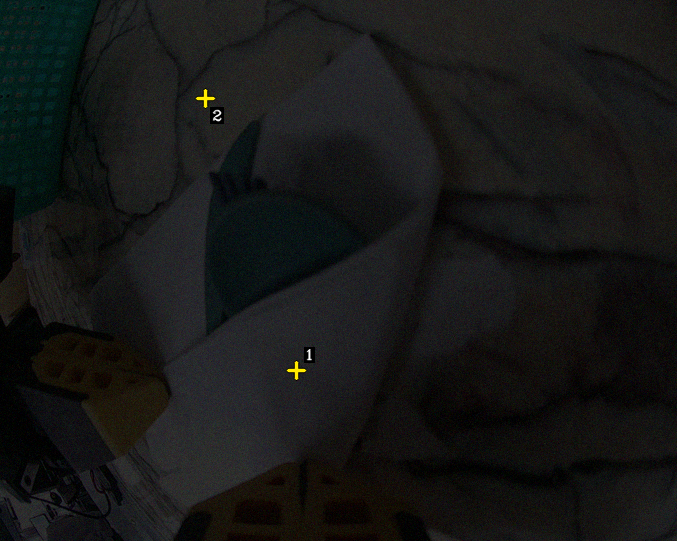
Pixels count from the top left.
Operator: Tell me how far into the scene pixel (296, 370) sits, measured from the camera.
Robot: about 8 centimetres
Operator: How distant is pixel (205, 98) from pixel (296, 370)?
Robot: about 9 centimetres
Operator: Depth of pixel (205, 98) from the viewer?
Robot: about 10 centimetres
